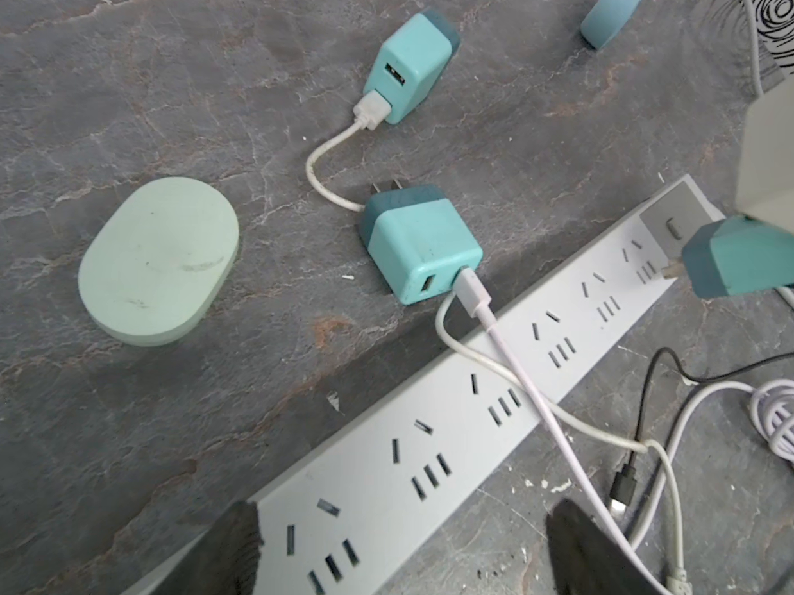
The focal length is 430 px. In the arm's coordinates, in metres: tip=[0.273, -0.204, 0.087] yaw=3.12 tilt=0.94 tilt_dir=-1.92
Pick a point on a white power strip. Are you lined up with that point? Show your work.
White power strip: pixel (368, 495)
Spot straight below the gripper: (336, 499)
Gap right in the image ≈ 0.011 m
Gap up in the image ≈ 0.001 m
Image right, in the arm's axes = (cos(yaw), sin(yaw)) = (cos(3.12), sin(3.12)) = (-1.000, 0.022)
Image up, in the arm's axes = (-sin(yaw), cos(yaw)) = (-0.022, -1.000)
Move = gap right × image right + gap up × image up = 0.011 × (-1.000, 0.022) + 0.001 × (-0.022, -1.000) = (-0.011, -0.001) m
New position = tip + move = (0.273, -0.204) + (-0.011, -0.001) = (0.262, -0.205) m
Distance to move = √((-0.011)² + (-0.001)²) = 0.011 m
Lined up (within 0.02 m)? 0.011 < 0.02, so yes
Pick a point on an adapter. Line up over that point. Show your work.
Adapter: pixel (419, 242)
Spot straight below the gripper: (336, 499)
Gap right in the image ≈ 0.031 m
Gap up in the image ≈ 0.093 m
Image right, in the arm's axes = (cos(yaw), sin(yaw)) = (cos(3.12), sin(3.12)) = (-1.000, 0.022)
Image up, in the arm's axes = (-sin(yaw), cos(yaw)) = (-0.022, -1.000)
Move = gap right × image right + gap up × image up = 0.031 × (-1.000, 0.022) + 0.093 × (-0.022, -1.000) = (-0.033, -0.092) m
New position = tip + move = (0.273, -0.204) + (-0.033, -0.092) = (0.240, -0.296) m
Distance to move = √((-0.033)² + (-0.092)²) = 0.098 m
Lined up to begin with (within 0.02 m)? 0.098 ≥ 0.02, so no
